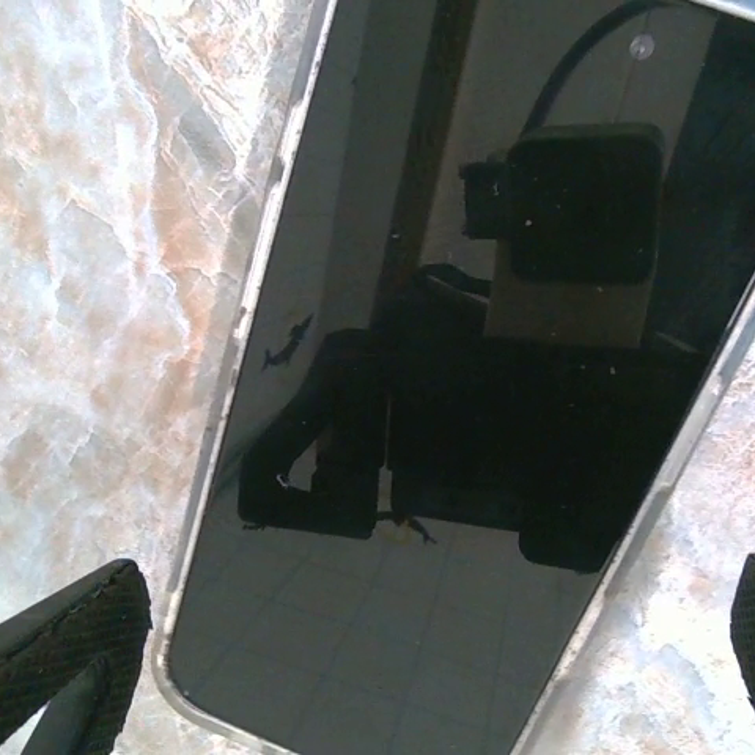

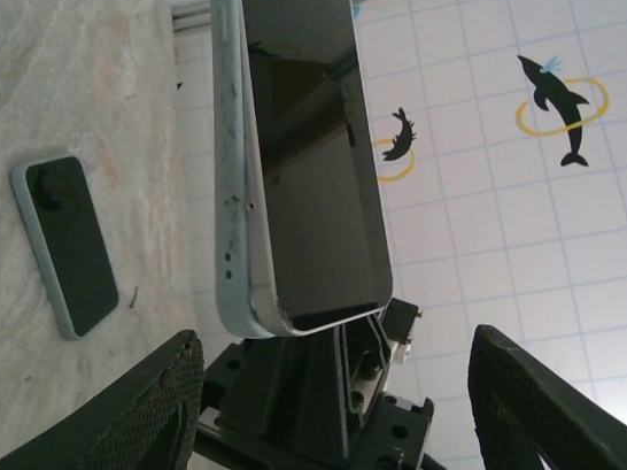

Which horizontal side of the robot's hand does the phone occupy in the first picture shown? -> right
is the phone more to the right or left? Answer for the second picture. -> left
